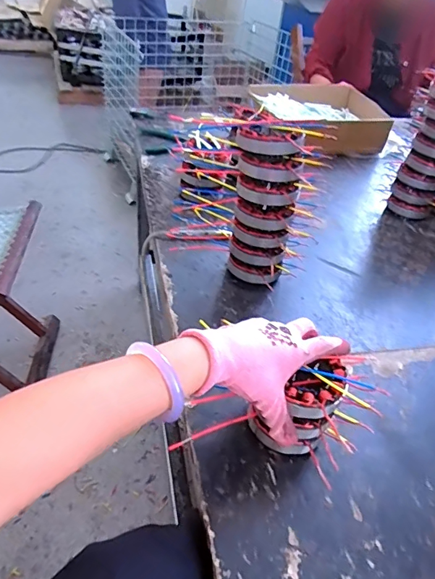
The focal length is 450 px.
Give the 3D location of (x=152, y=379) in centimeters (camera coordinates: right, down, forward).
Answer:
(-4.9, 6.9, 34.5)

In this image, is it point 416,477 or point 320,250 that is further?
point 320,250

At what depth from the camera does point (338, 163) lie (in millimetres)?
1105

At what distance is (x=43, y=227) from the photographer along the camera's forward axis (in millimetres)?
1611

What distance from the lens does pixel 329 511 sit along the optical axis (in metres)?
0.445

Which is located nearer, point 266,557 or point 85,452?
point 85,452

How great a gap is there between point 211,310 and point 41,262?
43.56 inches

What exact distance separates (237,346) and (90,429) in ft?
0.446

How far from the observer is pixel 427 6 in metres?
1.413

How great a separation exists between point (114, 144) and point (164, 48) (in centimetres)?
49.7

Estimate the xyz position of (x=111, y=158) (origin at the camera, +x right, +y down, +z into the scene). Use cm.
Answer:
(-52.4, -64.6, 222.9)

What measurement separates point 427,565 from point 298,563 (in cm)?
12.2

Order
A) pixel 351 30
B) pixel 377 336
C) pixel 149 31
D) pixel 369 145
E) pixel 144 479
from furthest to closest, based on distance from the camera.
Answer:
pixel 149 31, pixel 351 30, pixel 369 145, pixel 144 479, pixel 377 336

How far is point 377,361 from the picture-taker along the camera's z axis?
1.970 ft

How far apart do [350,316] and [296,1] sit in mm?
2161

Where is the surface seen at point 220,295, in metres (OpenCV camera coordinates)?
(0.005, 0.010, 0.680)

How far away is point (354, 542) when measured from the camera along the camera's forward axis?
1.387 ft

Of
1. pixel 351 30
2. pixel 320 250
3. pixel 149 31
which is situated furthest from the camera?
pixel 149 31

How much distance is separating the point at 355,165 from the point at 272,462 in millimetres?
855

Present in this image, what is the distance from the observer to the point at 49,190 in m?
1.868

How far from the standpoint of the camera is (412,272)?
789mm

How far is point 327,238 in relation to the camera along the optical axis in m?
0.831

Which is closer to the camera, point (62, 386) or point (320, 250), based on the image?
point (62, 386)
